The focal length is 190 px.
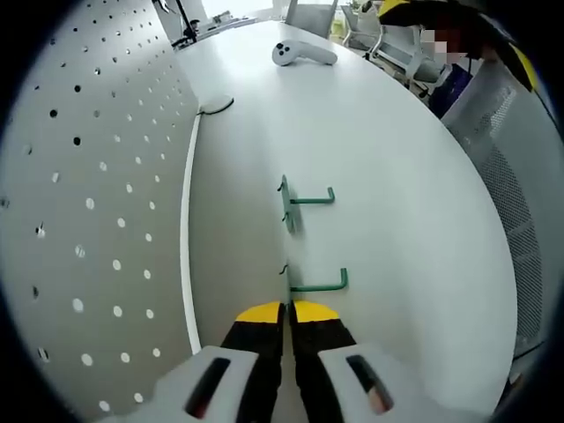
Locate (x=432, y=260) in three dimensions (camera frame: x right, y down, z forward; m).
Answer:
(0.123, 0.038, 0.116)

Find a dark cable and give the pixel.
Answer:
(229,104)

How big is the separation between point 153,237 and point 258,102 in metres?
0.219

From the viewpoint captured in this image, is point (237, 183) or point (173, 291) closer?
point (173, 291)

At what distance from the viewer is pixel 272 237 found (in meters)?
0.145

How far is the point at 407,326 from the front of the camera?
9.9 centimetres

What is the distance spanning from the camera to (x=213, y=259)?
0.143 m

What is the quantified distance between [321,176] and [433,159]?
0.139 meters

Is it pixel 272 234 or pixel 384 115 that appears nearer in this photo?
pixel 272 234

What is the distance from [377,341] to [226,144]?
23.9 centimetres

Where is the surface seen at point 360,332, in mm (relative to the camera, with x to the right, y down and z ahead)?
(55, 84, 105)

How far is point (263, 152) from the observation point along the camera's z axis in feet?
0.601

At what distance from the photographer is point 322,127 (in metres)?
0.189

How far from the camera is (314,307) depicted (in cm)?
9.2

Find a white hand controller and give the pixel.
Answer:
[301, 53]

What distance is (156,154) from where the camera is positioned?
0.128 meters

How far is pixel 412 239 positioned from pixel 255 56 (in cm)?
50.9

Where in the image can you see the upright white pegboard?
[79, 204]

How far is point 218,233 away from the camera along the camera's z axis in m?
0.153

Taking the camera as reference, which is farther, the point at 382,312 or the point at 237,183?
the point at 237,183
